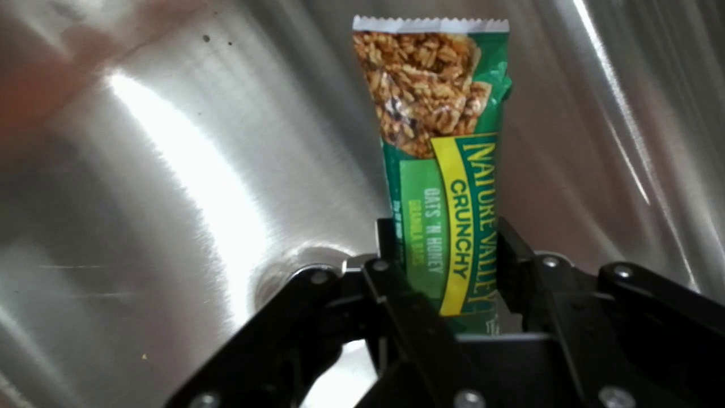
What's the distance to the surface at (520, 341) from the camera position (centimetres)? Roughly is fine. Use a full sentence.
The range from the camera to the surface at (520, 341) is 10 centimetres.
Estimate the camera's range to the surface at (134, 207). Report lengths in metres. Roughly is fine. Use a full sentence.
The estimated depth of the surface at (134, 207) from the camera is 0.20 metres.
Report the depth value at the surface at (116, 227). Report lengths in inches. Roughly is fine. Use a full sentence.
The distance between the lens and the surface at (116, 227) is 8 inches.
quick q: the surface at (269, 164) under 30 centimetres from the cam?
yes
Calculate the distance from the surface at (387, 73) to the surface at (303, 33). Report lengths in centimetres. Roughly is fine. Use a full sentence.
A string stretched from the surface at (387, 73) to the surface at (303, 33) would measure 6 centimetres.
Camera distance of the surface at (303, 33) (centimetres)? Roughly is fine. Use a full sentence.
The estimated depth of the surface at (303, 33) from the camera is 18 centimetres.
